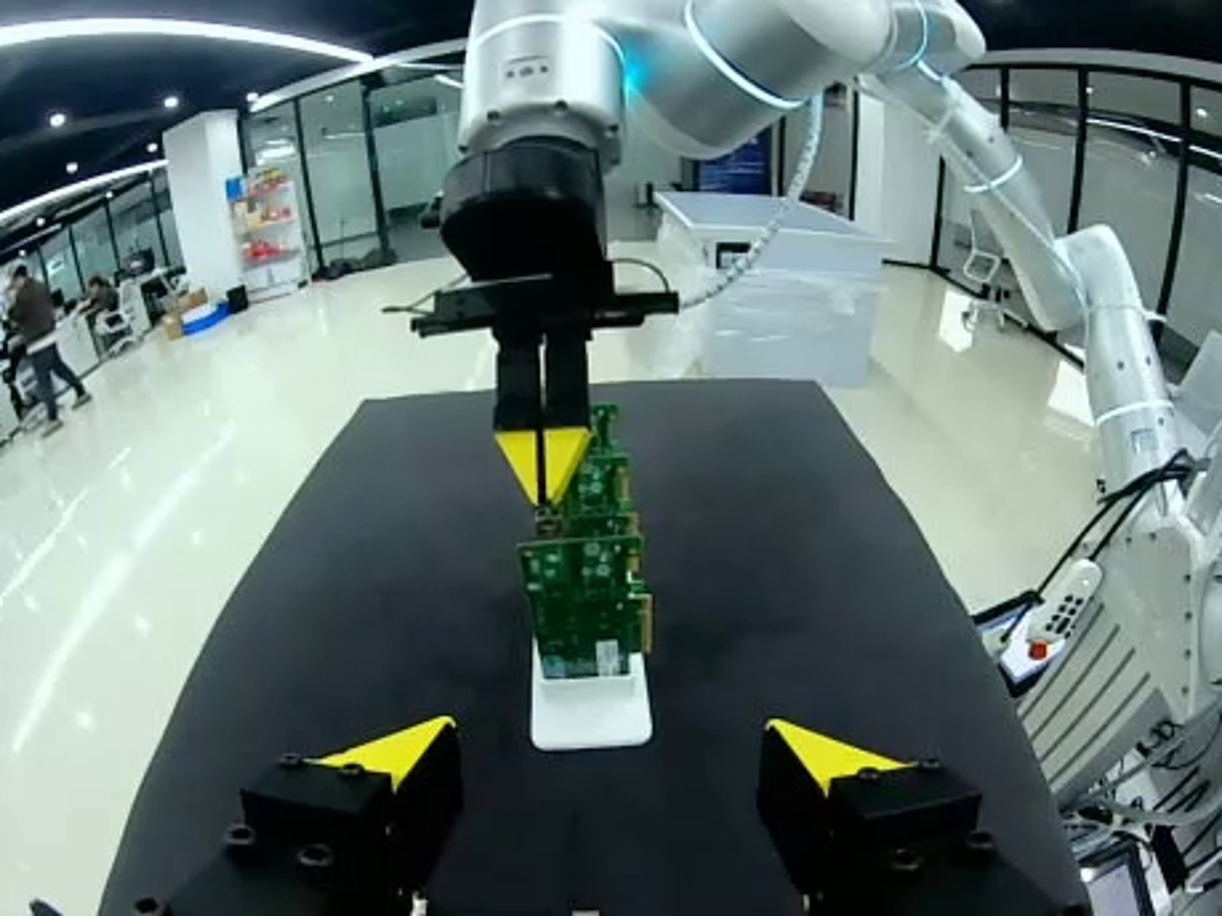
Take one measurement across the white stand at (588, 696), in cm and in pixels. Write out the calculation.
Real size: about 7.9 cm
Edges: (533, 696), (648, 696)
Apparent size = 648 - 533 = 115 px
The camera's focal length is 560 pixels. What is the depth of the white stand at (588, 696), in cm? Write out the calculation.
Distance from the camera = focal length * real size / apparent size = 560 * 7.9 / 115 = 38.5 cm
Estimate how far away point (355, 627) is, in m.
0.432
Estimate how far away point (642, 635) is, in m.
0.331
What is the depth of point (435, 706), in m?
0.374
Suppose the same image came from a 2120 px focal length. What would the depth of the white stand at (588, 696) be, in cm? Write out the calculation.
Distance from the camera = focal length * real size / apparent size = 2120 * 7.9 / 115 = 145.6 cm
